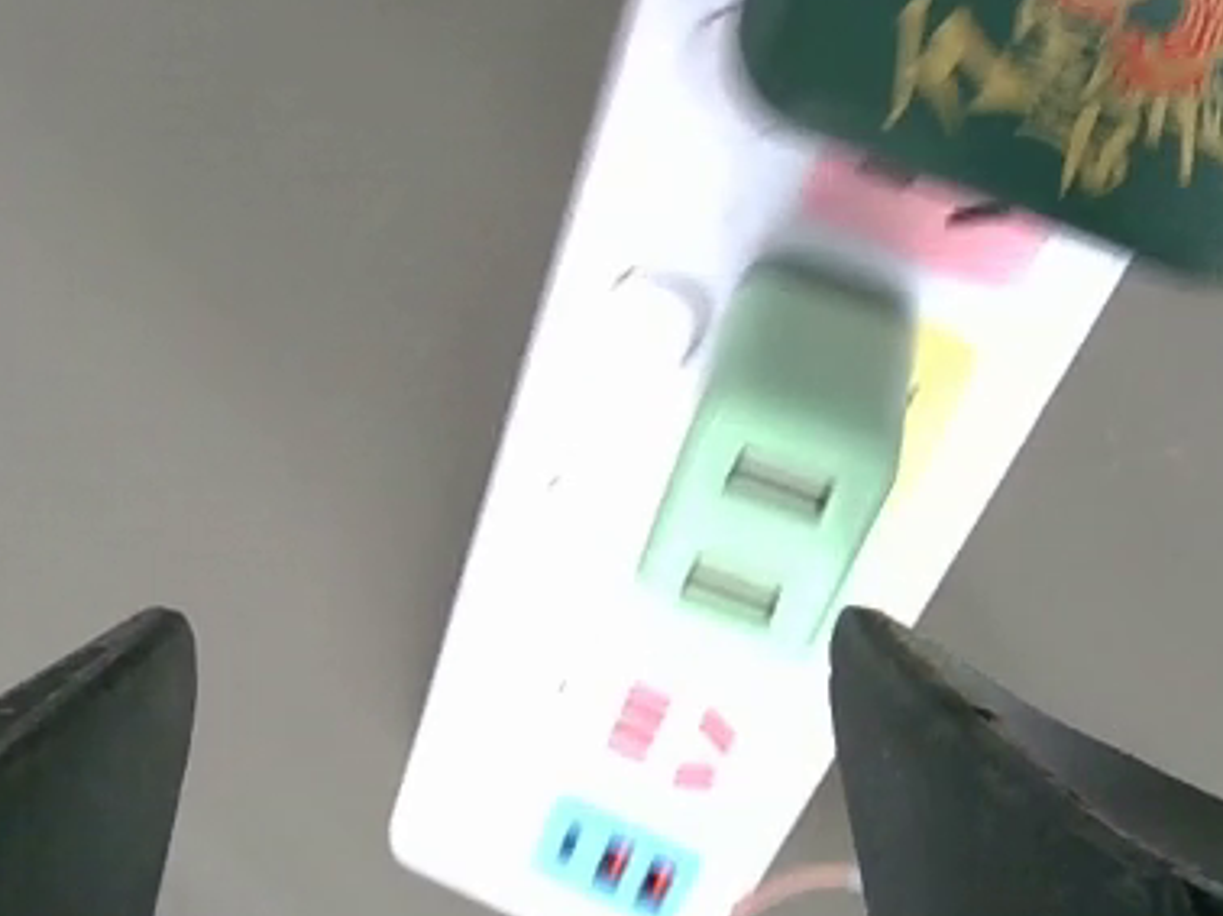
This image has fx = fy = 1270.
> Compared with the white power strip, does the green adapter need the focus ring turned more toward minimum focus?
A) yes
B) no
A
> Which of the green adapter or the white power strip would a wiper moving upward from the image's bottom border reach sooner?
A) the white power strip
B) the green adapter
A
